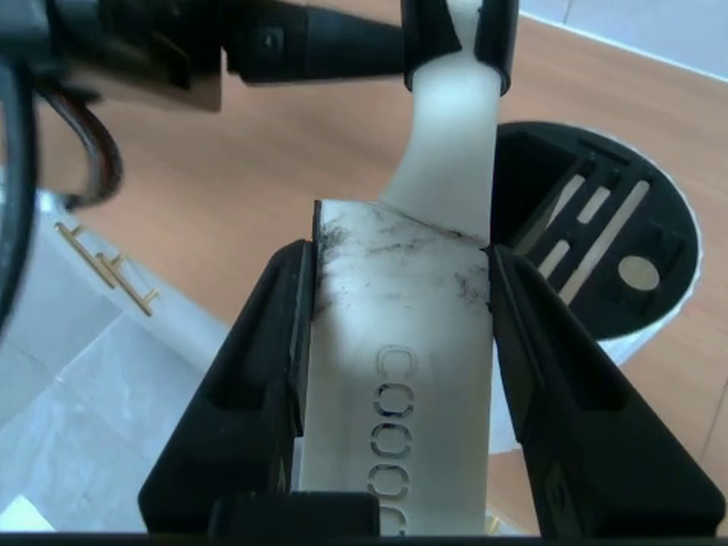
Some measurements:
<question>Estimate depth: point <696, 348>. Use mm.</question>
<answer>approx. 391 mm</answer>
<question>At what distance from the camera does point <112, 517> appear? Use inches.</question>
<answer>approx. 42.5 in</answer>
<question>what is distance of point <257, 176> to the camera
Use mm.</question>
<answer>approx. 535 mm</answer>
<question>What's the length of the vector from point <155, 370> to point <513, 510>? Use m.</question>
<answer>approx. 1.132 m</answer>
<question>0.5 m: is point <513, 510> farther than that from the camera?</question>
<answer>nope</answer>
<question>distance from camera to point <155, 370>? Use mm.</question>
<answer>approx. 1265 mm</answer>
